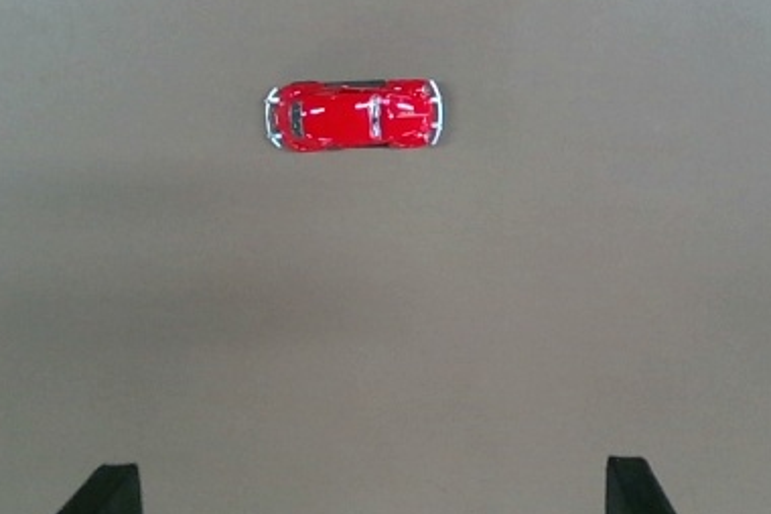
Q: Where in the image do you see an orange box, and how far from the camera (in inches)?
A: Not in this picture
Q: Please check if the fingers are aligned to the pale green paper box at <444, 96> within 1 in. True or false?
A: Pale green paper box not visible
